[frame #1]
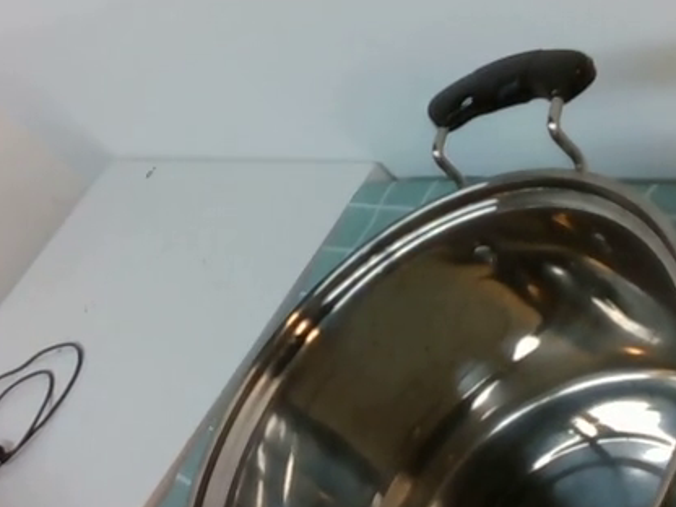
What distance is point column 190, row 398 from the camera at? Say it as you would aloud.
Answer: Seventy-three centimetres
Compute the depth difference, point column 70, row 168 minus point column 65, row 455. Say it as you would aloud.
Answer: Fifty-three centimetres
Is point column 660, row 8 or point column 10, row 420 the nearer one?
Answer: Point column 660, row 8
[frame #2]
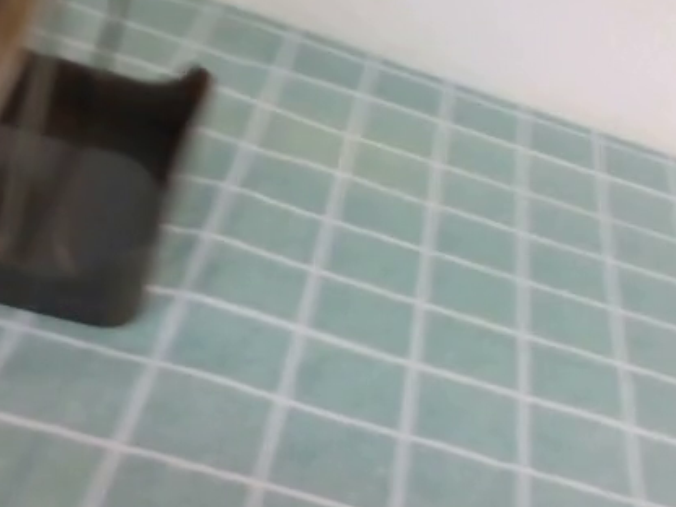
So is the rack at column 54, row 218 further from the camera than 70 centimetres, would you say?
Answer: No
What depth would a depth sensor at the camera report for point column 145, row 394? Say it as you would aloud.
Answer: Thirty-four centimetres
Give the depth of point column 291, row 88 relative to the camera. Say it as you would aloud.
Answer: Fifty-three centimetres
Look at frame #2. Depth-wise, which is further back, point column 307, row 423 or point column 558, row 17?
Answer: Point column 558, row 17
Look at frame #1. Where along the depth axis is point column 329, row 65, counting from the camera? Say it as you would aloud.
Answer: Sixty-seven centimetres
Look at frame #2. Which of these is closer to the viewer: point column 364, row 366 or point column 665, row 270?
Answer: Point column 364, row 366
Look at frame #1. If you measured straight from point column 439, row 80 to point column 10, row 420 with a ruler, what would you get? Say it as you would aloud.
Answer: Fifty-six centimetres
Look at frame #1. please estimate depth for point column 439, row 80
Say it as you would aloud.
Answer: Sixty centimetres
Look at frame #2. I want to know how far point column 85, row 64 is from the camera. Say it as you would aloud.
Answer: Fifty centimetres
